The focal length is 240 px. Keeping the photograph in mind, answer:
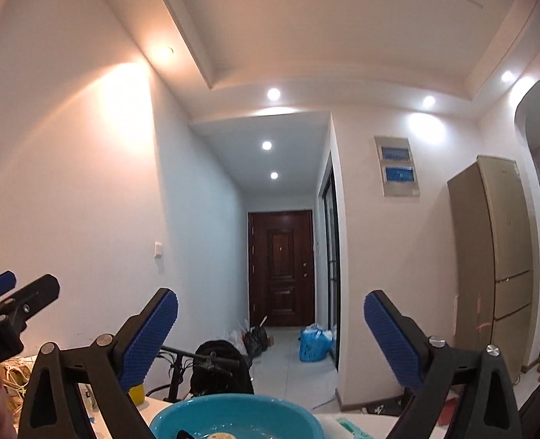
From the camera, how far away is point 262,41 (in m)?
1.31

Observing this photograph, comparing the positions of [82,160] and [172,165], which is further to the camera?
[172,165]

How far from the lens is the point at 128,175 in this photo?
114.5cm

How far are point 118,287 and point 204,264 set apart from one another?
1.26 metres

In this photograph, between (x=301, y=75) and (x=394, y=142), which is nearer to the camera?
(x=301, y=75)

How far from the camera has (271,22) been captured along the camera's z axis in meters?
1.14

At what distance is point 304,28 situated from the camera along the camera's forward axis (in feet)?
3.90

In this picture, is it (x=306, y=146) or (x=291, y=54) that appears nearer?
(x=291, y=54)

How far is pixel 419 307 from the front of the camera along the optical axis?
1378 millimetres

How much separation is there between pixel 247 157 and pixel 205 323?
197.4 centimetres

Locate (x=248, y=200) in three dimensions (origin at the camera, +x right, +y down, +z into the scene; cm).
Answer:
(-41.7, -36.0, 444.7)

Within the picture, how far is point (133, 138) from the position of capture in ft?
3.82

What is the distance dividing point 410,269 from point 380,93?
1.41 metres

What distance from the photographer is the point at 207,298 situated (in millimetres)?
2234

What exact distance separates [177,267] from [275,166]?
1.93 metres

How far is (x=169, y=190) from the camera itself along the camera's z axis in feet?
5.35

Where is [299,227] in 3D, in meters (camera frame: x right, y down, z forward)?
(0.536, 0.143, 4.290)

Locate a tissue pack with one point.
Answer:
(346, 436)
